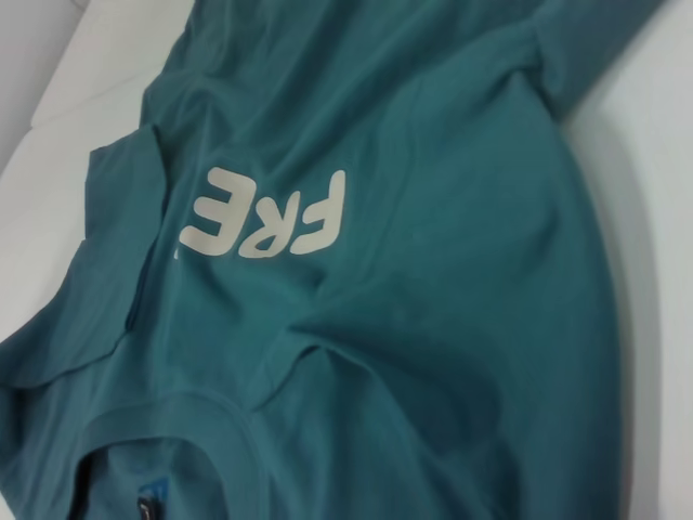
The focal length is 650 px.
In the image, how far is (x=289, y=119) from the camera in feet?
1.38

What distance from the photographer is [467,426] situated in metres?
0.24

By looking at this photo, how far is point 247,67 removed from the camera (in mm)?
502

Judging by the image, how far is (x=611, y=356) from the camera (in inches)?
8.66

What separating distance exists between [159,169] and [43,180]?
0.30 metres

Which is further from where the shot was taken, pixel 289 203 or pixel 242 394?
pixel 289 203

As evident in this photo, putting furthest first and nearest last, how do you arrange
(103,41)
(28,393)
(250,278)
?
(103,41)
(28,393)
(250,278)

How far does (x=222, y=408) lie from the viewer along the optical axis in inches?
13.33

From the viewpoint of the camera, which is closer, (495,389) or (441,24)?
(495,389)

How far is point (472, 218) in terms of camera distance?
280 millimetres

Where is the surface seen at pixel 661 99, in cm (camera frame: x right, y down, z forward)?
(11.9, -6.3, 25.5)

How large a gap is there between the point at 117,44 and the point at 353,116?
51.8cm

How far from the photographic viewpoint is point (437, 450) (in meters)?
0.24

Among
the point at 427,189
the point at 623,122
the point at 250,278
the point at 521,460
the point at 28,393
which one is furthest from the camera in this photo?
the point at 28,393

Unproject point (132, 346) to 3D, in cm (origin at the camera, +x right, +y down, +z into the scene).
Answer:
(-14.0, 5.3, 41.9)

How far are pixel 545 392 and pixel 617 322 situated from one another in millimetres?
34

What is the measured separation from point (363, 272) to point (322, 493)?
10.3 cm

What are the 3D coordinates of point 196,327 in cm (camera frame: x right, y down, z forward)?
(-9.0, 3.8, 37.8)

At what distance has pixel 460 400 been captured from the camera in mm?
244

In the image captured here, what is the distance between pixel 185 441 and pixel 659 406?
0.777 feet

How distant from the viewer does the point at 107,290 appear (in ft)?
1.59

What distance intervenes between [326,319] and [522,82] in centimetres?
13.7

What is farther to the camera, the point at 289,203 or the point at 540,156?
the point at 289,203
